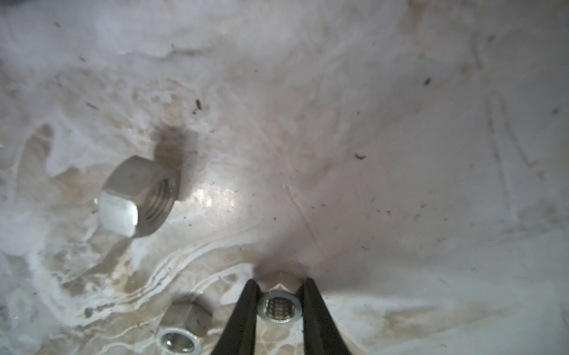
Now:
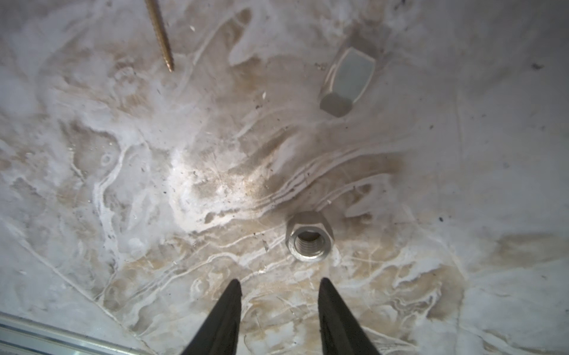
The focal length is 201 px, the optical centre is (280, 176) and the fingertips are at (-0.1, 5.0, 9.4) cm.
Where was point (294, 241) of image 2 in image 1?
[161, 341]
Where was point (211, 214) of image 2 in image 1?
[89, 309]
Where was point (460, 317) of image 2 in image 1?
out of view
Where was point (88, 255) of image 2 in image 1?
out of view
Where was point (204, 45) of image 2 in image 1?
[18, 160]
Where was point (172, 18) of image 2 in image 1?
out of view
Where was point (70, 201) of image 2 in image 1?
out of view
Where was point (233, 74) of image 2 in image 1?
[58, 184]
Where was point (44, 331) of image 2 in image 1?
out of view
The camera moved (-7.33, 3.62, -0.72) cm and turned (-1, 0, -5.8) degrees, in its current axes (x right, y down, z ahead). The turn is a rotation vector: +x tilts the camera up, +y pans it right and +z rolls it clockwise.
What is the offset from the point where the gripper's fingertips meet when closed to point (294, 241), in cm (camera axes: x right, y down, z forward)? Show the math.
In image 1: (161, 341)
Lens distortion: small
Corrected for the turn = (161, 341) rotated by (1, 0, 5.8) degrees = (147, 323)
Disparity in x = 147 − 294 = -147 px
Pixels from centre = 147 − 280 = -133 px
Depth = (focal length × move right − pixels from centre × move ahead) ÷ disparity = (201 × (-7.33) − (-133) × (-0.72)) ÷ (-147) = (-1473.33 − 95.76) ÷ (-147) = -1569.09 ÷ (-147) = 10.7 cm
Right of the camera ≈ 0.8 cm
Down from the camera ≈ 3.3 cm
From the fingertips = (right, down, depth) − fingertips = (0.8, 3.3, 10.7) − (-0.1, 5.0, 9.4) = (0.9, -1.7, 1.3) cm
Between the fingers? no
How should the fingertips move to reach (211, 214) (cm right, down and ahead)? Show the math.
In image 1: (89, 309)
Lens distortion: small
Corrected for the turn = (89, 309) rotated by (1, 0, 5.8) degrees = (79, 284)
Disparity in x = 79 − 211 = -132 px
Pixels from centre = 79 − 280 = -201 px
Depth = (focal length × move right − pixels from centre × move ahead) ÷ disparity = (201 × (-7.33) − (-201) × (-0.72)) ÷ (-132) = (-1473.33 − 144.72) ÷ (-132) = -1618.05 ÷ (-132) = 12.3 cm
Right of the camera = (x − centre x) × depth ÷ focal length = (211 − 280) × 12.3 ÷ 201 = -4.2 cm
Down from the camera = (y − centre y) × depth ÷ focal length = (214 − 176) × 12.3 ÷ 201 = 2.3 cm
From the fingertips = (right, down, depth) − fingertips = (-4.2, 2.3, 12.3) − (-0.1, 5.0, 9.4) = (-4.1, -2.7, 2.9) cm
Between the fingers? no
